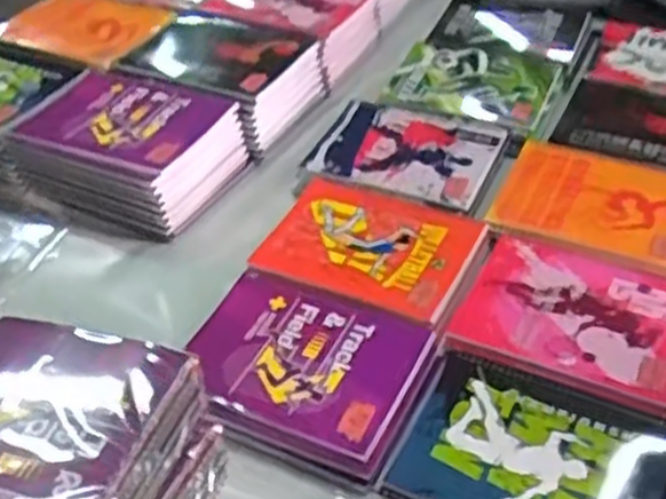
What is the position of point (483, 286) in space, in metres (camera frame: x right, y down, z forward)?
(0.134, 0.033, 0.757)

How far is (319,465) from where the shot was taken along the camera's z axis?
64.0 centimetres

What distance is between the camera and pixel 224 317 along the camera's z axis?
74.4cm

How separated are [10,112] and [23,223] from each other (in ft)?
0.408

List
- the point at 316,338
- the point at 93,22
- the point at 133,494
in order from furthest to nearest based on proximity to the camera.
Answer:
the point at 93,22
the point at 316,338
the point at 133,494

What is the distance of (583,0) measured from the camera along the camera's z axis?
1.155 m

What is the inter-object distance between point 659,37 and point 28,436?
846 millimetres

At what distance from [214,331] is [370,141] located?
0.971 ft

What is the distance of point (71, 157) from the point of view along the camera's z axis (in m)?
0.842

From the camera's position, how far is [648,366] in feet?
2.210

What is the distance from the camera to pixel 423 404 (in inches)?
26.18

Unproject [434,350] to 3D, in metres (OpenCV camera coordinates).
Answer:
(0.085, 0.085, 0.712)

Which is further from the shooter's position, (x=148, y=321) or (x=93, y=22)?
(x=93, y=22)

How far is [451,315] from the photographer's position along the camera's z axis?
73.4 cm

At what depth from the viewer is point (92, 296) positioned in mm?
726

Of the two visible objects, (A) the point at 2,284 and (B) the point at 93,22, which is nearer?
(A) the point at 2,284

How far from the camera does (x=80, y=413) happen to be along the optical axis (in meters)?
0.507

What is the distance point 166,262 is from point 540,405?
1.213 feet

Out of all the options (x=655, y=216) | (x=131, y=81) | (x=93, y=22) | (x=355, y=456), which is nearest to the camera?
(x=355, y=456)

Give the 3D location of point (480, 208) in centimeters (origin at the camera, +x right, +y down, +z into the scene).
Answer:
(14.3, -3.9, 82.3)

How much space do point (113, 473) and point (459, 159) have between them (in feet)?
1.730

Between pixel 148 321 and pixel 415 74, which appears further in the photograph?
pixel 415 74

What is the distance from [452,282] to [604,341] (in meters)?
0.142
